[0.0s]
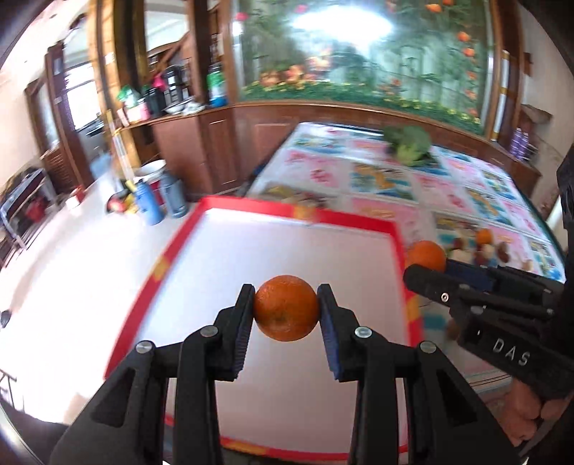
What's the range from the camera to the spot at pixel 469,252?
25.4cm
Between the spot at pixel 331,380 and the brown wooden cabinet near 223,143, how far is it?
152.6cm
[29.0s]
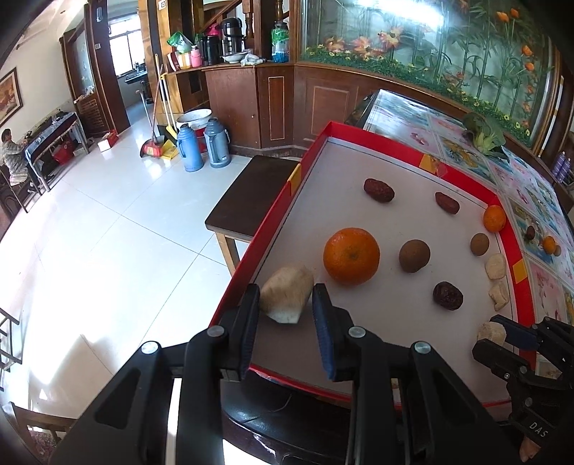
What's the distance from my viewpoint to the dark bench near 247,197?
61.2cm
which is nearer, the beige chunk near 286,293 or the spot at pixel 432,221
The beige chunk near 286,293
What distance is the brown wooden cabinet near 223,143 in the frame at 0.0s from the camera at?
139.2cm
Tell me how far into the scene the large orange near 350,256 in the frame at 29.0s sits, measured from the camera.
12.3cm
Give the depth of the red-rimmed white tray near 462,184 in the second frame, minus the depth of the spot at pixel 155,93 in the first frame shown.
-88.8cm
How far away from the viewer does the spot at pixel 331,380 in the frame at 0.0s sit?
15.3cm
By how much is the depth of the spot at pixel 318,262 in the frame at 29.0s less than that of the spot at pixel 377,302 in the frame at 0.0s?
5.6cm
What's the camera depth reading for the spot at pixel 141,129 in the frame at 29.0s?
226.1cm
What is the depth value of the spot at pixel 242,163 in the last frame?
157.4cm
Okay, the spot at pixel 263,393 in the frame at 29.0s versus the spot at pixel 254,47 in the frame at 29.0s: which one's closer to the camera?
The spot at pixel 263,393 in the frame at 29.0s
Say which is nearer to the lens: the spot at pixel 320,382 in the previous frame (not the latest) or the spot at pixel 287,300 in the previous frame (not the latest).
The spot at pixel 287,300 in the previous frame (not the latest)
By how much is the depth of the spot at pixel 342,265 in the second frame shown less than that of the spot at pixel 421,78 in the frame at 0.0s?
79.6cm
